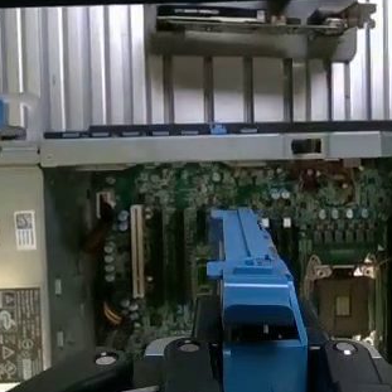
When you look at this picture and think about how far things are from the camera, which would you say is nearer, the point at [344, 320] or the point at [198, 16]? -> The point at [198, 16]
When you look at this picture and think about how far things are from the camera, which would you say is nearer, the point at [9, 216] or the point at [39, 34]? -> The point at [9, 216]
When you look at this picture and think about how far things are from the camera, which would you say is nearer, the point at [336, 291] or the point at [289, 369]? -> The point at [289, 369]
